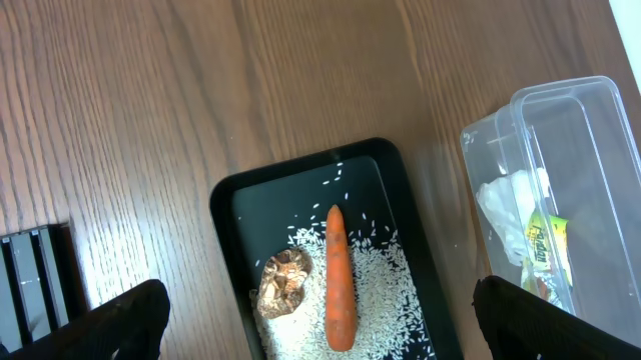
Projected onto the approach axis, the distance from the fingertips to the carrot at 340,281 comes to 16.6cm.
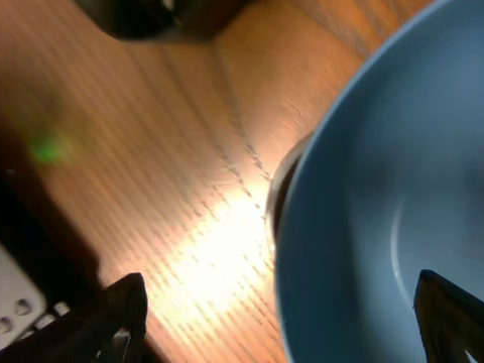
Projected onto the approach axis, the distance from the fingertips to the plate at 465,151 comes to 5.7cm.
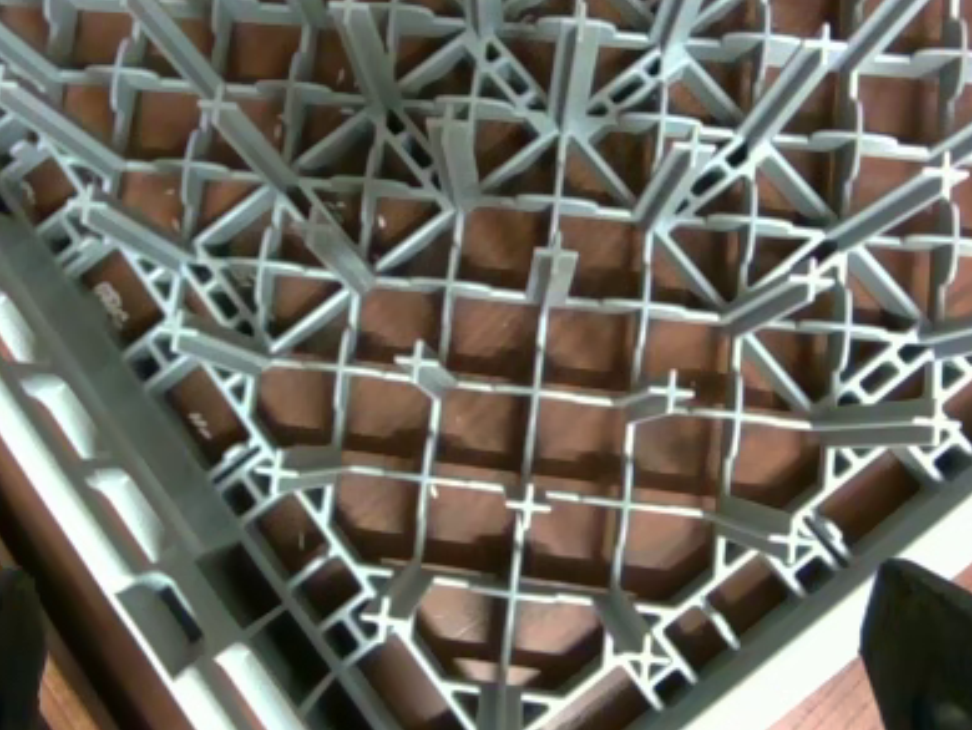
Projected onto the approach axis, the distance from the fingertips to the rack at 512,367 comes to 22.1cm.
